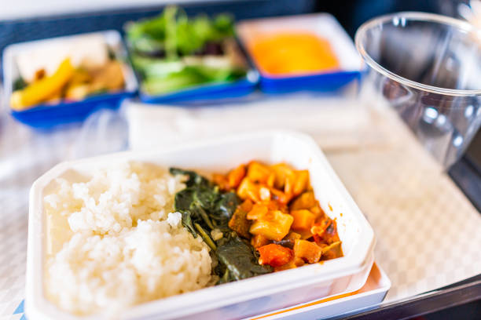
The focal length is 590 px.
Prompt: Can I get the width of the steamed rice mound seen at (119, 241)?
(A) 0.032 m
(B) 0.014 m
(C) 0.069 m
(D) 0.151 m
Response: C

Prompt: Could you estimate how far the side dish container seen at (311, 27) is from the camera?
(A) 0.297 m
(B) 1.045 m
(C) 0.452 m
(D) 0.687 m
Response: C

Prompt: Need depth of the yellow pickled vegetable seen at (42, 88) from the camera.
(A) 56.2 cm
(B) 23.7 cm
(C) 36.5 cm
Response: C

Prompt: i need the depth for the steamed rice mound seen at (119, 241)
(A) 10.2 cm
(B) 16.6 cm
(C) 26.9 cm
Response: C

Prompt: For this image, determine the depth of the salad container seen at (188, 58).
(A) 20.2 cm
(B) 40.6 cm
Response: B

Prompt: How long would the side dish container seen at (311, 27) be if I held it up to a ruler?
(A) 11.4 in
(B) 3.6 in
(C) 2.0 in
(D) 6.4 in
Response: B

